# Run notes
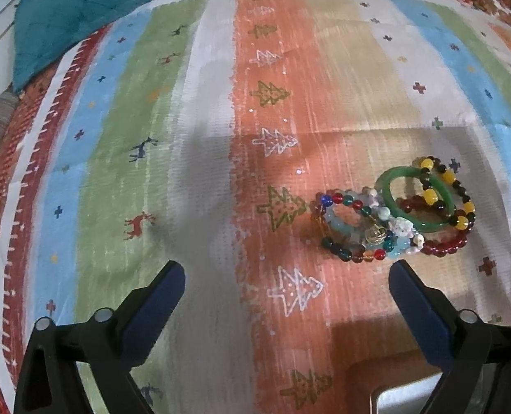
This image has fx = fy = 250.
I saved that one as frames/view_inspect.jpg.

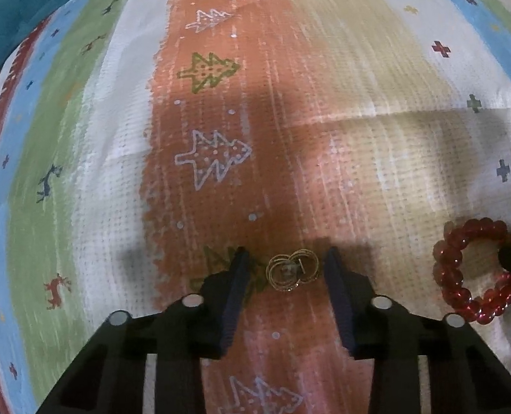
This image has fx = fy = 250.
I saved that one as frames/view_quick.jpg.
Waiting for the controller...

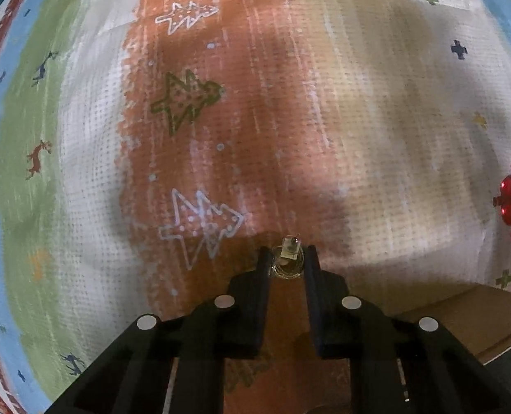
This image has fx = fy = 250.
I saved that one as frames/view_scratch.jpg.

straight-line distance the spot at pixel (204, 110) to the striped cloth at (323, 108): 6.3 centimetres
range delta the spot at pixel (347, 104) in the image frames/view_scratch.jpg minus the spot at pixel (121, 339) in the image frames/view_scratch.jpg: 5.7 centimetres
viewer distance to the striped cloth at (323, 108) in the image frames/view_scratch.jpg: 12.1 centimetres
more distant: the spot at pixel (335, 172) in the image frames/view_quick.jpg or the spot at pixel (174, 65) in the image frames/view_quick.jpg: the spot at pixel (174, 65) in the image frames/view_quick.jpg
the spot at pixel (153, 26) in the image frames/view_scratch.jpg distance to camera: 12.7 centimetres
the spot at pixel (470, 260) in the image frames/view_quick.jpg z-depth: 10.4 centimetres
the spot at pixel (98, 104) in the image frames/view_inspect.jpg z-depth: 29.5 centimetres
